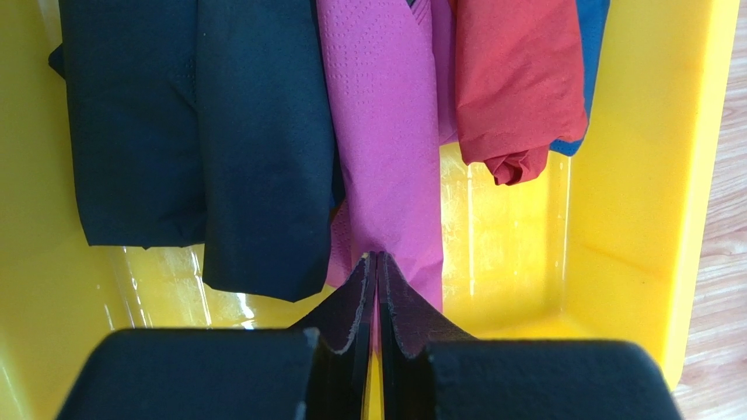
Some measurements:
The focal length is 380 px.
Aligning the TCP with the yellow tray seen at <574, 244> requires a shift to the right.
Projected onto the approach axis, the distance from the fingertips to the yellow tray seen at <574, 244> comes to 3.6 cm.
